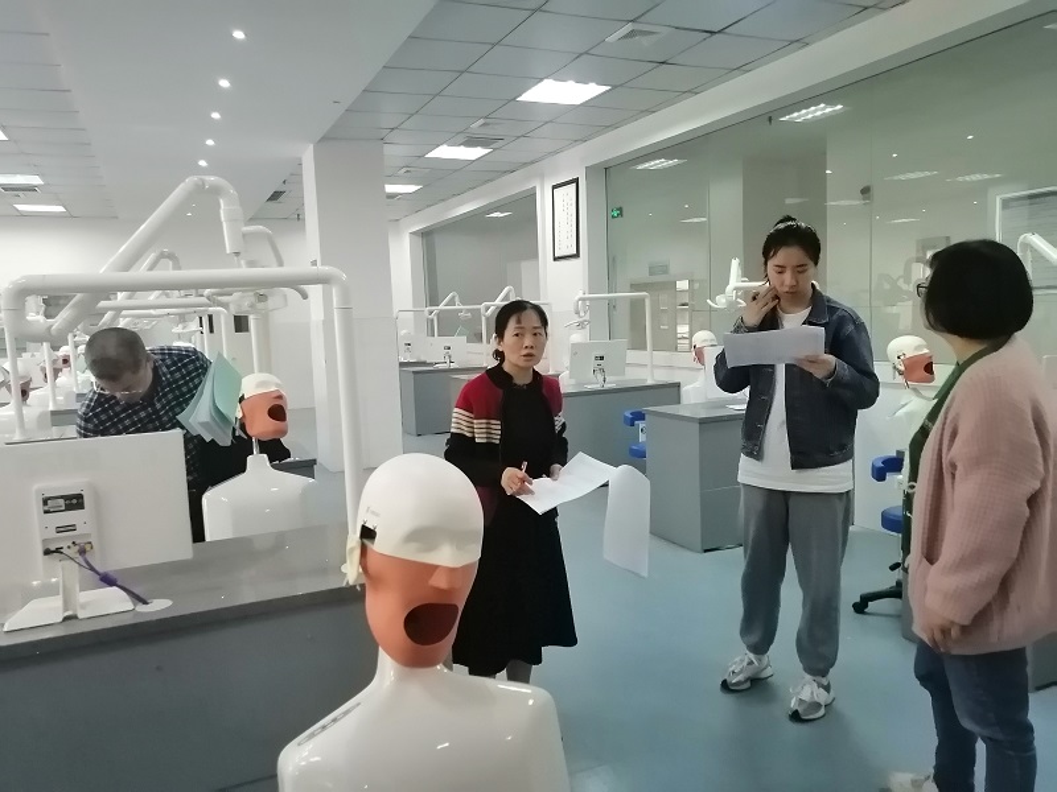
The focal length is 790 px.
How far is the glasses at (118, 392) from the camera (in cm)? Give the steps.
Opposite edges: (92, 388), (147, 389)
Real size ~ 16.7 cm
Size in pixels = sqrt((147 - 92)**2 + (389 - 388)**2) = 55 px
Depth = focal length * real size / size in pixels = 790 * 16.7 / 55 = 239.9 cm
